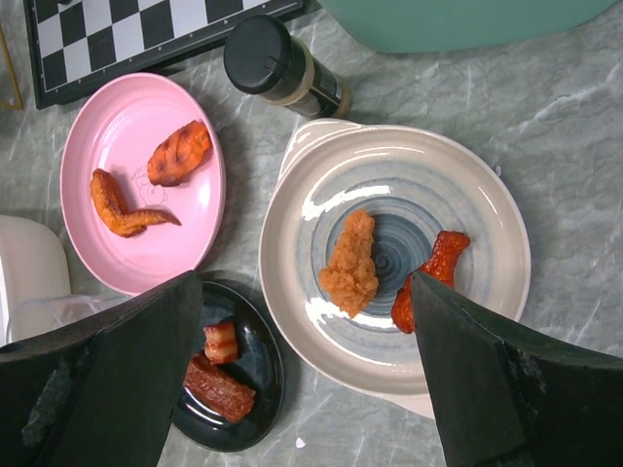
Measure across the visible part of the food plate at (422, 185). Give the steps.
Physical size ≈ 18.4 cm
Edge pixels: (264, 219), (523, 305)
Size in pixels = √((523 − 264)² + (305 − 219)²) = 273 px
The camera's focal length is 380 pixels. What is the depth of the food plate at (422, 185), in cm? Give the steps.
Distance = focal length × physical size / size in pixels = 380 × 18.4 / 273 = 25.6 cm
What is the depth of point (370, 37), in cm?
24.3
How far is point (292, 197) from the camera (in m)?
0.293
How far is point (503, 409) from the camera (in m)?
0.073
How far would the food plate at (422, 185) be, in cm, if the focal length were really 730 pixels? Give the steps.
Distance = focal length × physical size / size in pixels = 730 × 18.4 / 273 = 49.2 cm
